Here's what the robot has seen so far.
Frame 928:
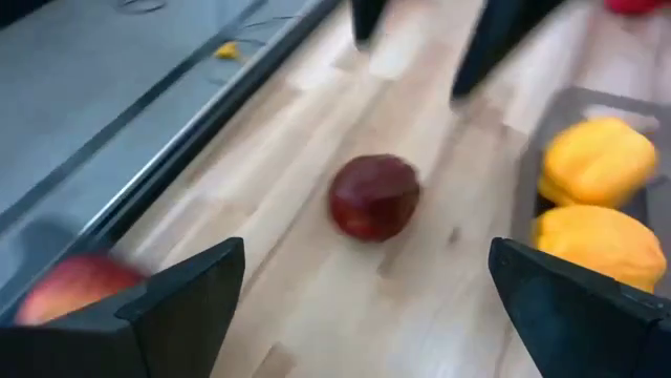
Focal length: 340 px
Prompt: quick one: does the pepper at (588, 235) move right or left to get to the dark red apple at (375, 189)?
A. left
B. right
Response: A

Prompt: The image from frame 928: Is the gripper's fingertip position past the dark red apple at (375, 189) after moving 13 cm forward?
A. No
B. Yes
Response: A

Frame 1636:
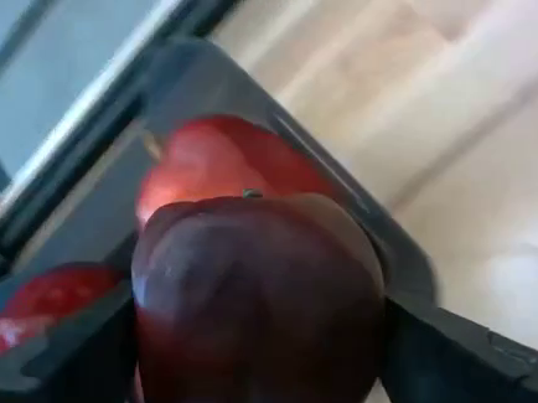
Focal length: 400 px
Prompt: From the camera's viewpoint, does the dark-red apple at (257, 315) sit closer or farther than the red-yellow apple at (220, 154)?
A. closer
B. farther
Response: A

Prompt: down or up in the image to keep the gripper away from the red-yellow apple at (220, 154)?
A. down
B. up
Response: A

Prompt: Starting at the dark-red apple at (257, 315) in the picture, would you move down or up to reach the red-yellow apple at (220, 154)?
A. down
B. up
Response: B

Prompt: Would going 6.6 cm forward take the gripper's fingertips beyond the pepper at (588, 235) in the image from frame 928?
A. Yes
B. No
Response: B

